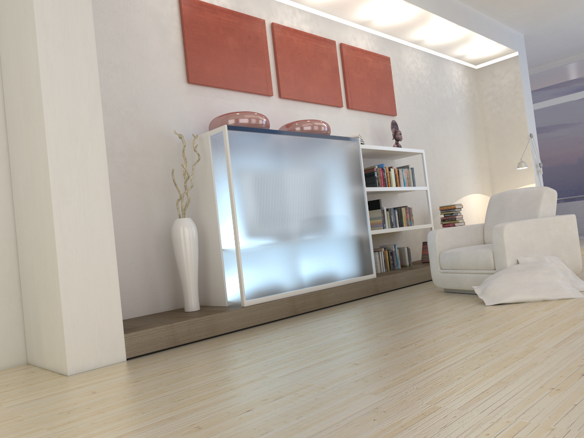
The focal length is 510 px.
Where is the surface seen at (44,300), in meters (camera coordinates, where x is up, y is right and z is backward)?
(-0.50, -1.50, -3.07)

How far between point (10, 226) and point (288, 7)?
369cm

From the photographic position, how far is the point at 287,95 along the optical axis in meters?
5.31

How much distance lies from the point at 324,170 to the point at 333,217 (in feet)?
1.43

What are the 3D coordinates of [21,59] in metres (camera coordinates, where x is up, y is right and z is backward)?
(1.00, -1.69, -3.15)

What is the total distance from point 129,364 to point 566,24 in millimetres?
8467

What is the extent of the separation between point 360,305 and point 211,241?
1391 mm

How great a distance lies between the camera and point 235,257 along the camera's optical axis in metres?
3.87

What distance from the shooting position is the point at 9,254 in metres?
3.37

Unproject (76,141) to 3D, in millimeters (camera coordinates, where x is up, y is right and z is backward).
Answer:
(468, -1293, -3037)

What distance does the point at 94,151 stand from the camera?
311 centimetres

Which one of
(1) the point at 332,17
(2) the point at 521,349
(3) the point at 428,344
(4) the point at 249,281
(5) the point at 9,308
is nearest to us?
(2) the point at 521,349

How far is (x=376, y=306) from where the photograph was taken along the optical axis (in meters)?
4.19

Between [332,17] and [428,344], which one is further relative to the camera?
[332,17]

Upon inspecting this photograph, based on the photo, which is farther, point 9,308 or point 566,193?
point 566,193

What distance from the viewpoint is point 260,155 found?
4.09 meters

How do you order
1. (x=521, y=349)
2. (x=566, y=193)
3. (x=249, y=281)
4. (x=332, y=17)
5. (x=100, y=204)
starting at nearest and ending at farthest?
(x=521, y=349) → (x=100, y=204) → (x=249, y=281) → (x=332, y=17) → (x=566, y=193)

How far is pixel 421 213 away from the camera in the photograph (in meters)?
6.96

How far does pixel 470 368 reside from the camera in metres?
2.15

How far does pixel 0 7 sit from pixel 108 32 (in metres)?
0.80

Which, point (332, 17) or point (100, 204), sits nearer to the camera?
point (100, 204)

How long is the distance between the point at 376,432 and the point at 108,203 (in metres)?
2.22

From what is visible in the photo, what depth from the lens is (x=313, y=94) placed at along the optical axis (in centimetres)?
560
